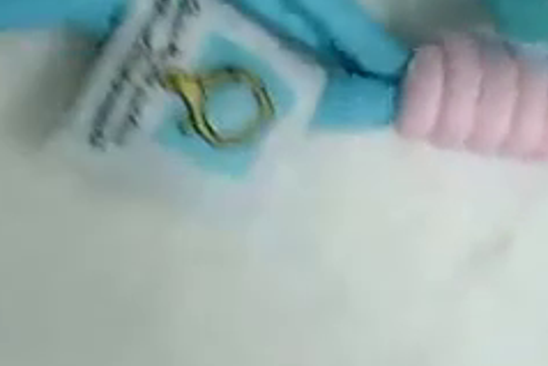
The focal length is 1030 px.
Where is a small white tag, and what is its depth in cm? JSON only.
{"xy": [196, 100], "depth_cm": 15.7}
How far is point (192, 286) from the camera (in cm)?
17.8
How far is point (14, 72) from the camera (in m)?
0.157
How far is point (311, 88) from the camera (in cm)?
15.7
